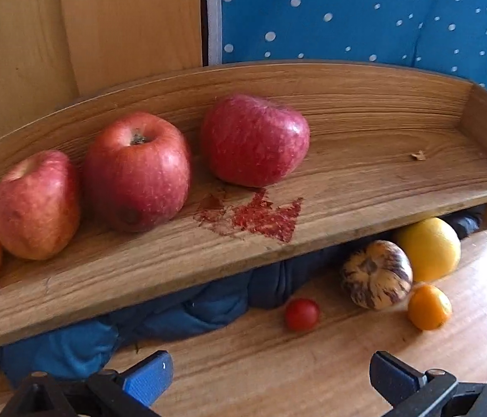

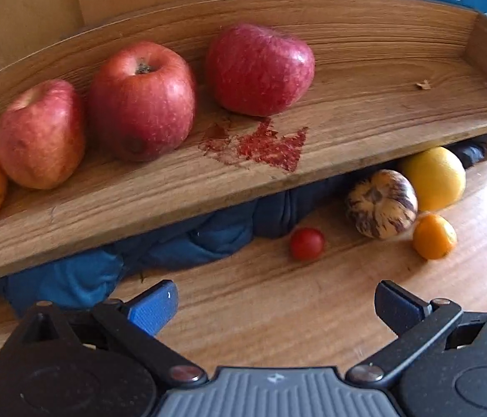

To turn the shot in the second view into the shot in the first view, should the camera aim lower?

no

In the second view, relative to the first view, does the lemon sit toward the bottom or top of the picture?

top

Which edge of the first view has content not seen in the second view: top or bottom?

top

